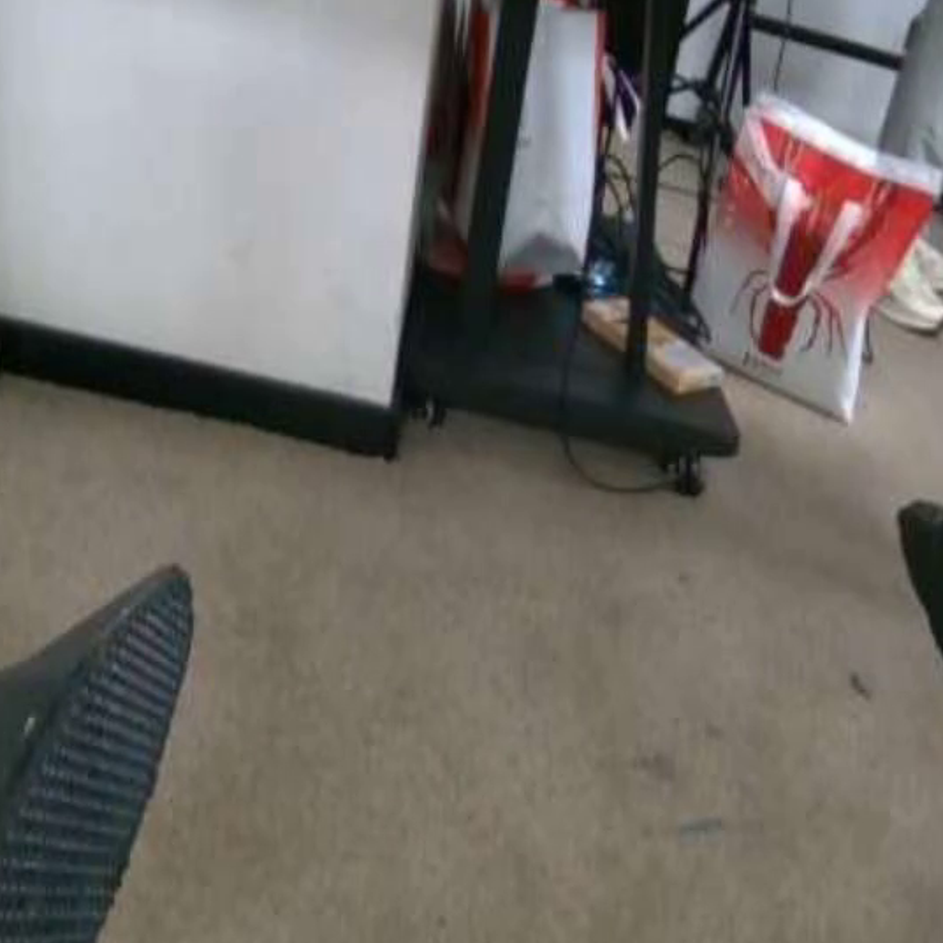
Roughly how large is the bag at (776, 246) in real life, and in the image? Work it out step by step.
Real size: about 25.7 cm
Edges: (713, 222), (885, 288)
Apparent size = sqrt((885 - 713)^2 + (288 - 222)^2) = 184 px
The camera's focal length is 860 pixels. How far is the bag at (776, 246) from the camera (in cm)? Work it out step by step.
Distance = focal length * real size / apparent size = 860 * 25.7 / 184 = 120.1 cm
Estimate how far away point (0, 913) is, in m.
0.073
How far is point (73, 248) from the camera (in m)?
0.860
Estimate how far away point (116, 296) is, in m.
0.879
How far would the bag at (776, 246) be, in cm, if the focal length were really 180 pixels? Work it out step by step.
Distance = focal length * real size / apparent size = 180 * 25.7 / 184 = 25.1 cm
